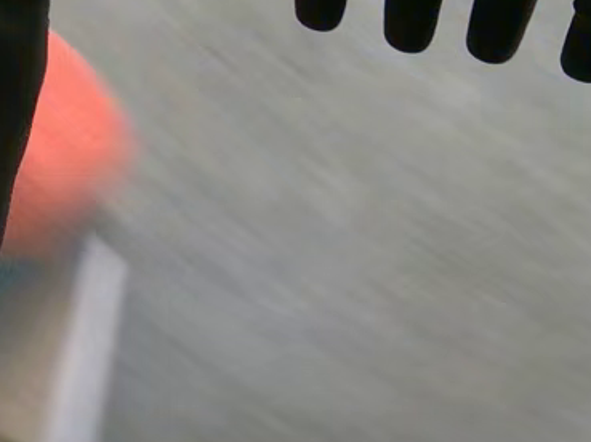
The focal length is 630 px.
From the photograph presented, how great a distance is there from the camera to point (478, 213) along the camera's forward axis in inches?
28.66

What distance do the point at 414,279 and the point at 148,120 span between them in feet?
1.156

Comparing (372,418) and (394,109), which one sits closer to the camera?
(394,109)

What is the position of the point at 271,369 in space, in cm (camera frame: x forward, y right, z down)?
(76.6, -2.9, 18.2)

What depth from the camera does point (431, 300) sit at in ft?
2.508

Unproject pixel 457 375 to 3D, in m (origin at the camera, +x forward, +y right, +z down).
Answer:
(0.820, 0.214, 0.204)

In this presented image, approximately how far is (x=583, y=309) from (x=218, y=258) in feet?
1.585

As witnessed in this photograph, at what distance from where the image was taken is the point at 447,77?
65.9 centimetres

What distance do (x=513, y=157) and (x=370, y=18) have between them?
0.227m

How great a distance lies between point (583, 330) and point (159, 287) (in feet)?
1.826

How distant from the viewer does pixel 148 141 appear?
628mm

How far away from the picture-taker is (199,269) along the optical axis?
691 mm

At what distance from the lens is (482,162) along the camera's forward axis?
2.311 ft

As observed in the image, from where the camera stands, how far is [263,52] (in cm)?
61.6

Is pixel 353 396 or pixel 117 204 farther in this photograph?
pixel 353 396

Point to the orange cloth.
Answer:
(76,149)

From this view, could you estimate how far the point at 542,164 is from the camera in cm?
71.9
